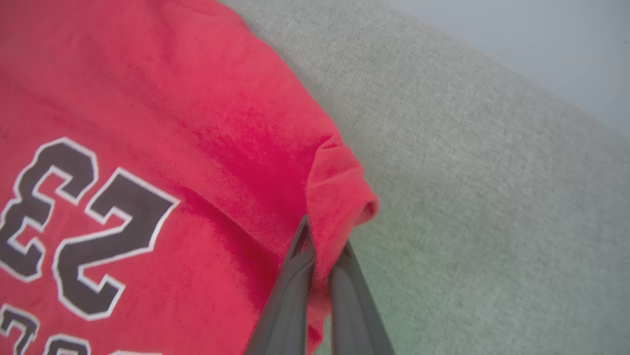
Operator: Which object, the surface at column 253, row 17 or the surface at column 248, row 119, has more distance to the camera? Answer in a sentence.
Robot: Of the surface at column 253, row 17 and the surface at column 248, row 119, the more remote from the camera is the surface at column 253, row 17.
Operator: Which object, the surface at column 491, row 127 or the surface at column 234, row 185, has more distance to the camera? Answer in a sentence.
Robot: Of the surface at column 491, row 127 and the surface at column 234, row 185, the more remote from the camera is the surface at column 491, row 127.
Operator: What is the depth value of the surface at column 75, row 44, in inches? Answer in a sentence.
Robot: Along the camera's viewing axis, the surface at column 75, row 44 is 6.0 in out.
Operator: How far into the scene is the surface at column 134, row 208, counting from the camera, in inches? Answer in a sentence.
Robot: As far as I can tell, the surface at column 134, row 208 is 5.4 in from the camera.
Operator: At what distance from the camera does the surface at column 472, row 266 appear, in inches? Answer in a sentence.
Robot: The distance from the camera to the surface at column 472, row 266 is 5.9 in.
Operator: In the actual world, the surface at column 491, row 127 is how far from the surface at column 472, row 266, in inches? Answer in a sentence.
Robot: As the crow flies, the surface at column 491, row 127 to the surface at column 472, row 266 is 3.8 in.
